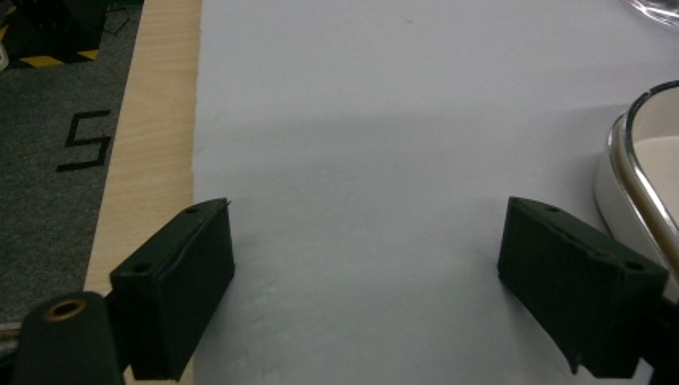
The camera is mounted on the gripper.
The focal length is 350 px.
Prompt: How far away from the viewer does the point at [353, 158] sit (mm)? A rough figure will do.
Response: 124 millimeters

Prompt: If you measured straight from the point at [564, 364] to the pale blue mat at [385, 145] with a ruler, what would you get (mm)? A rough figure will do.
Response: 83 millimeters

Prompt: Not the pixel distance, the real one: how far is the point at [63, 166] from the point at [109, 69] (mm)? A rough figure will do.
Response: 349 millimeters

